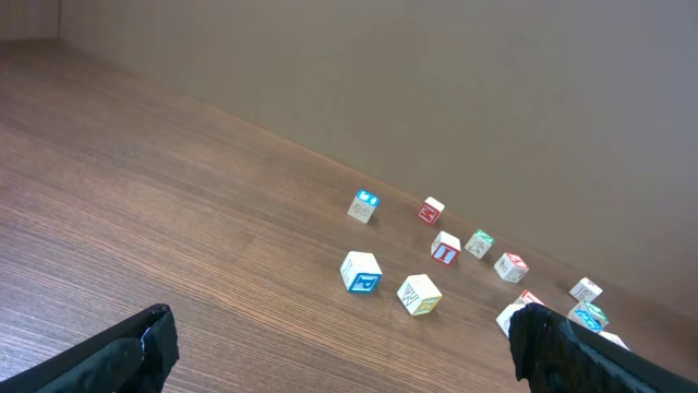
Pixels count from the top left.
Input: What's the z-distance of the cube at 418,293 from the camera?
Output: Approximately 14.5 inches.
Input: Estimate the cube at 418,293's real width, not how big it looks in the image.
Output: Around 1.5 inches across.
